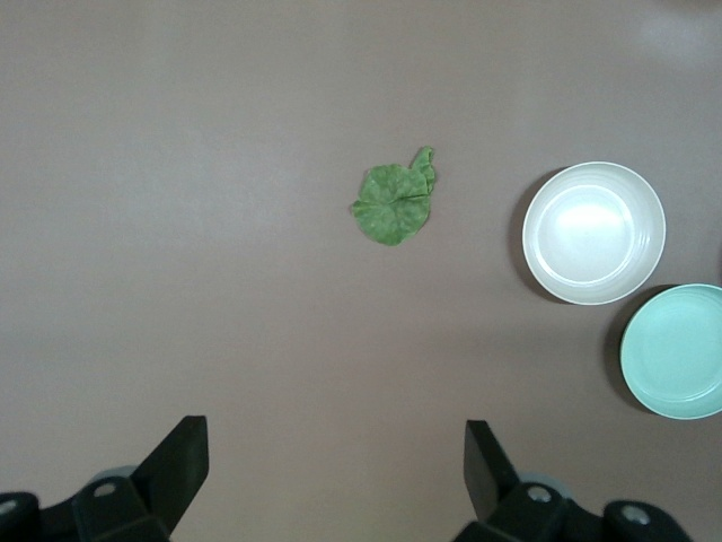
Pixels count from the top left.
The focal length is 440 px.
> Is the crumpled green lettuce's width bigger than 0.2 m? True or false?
False
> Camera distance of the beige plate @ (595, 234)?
0.617 m
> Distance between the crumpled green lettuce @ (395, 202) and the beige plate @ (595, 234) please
0.287 m
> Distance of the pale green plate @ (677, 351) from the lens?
0.636 m
